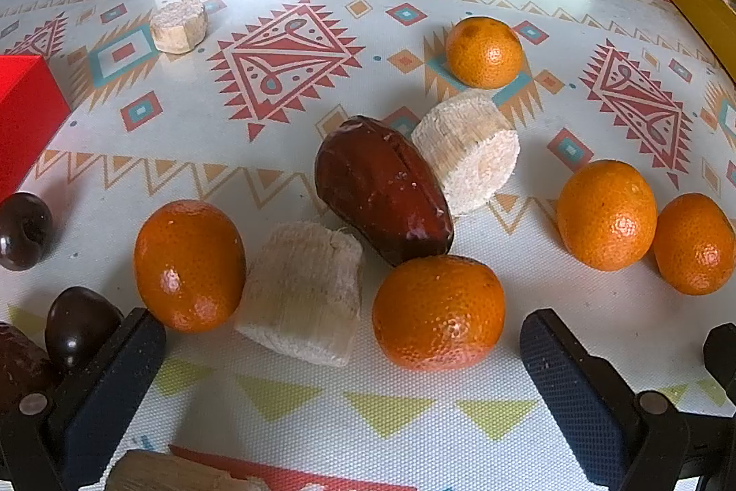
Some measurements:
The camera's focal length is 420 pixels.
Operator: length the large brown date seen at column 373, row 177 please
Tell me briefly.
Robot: Looks like 5 centimetres.
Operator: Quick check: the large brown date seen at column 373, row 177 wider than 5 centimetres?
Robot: No
